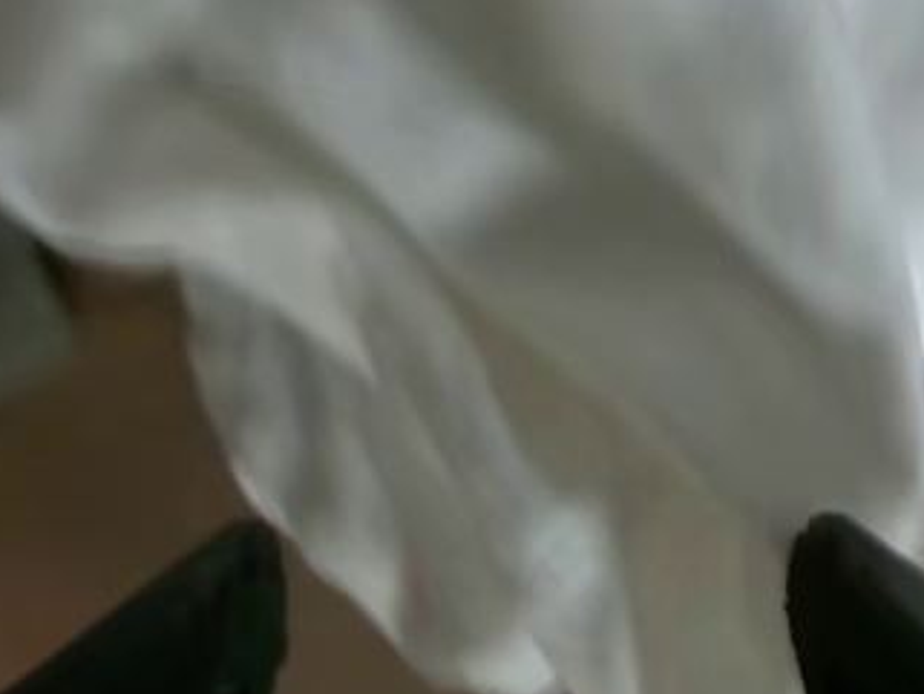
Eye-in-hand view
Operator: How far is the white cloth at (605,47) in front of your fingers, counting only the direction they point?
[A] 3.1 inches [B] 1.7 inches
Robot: A
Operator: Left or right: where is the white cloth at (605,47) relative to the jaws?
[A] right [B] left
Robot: A
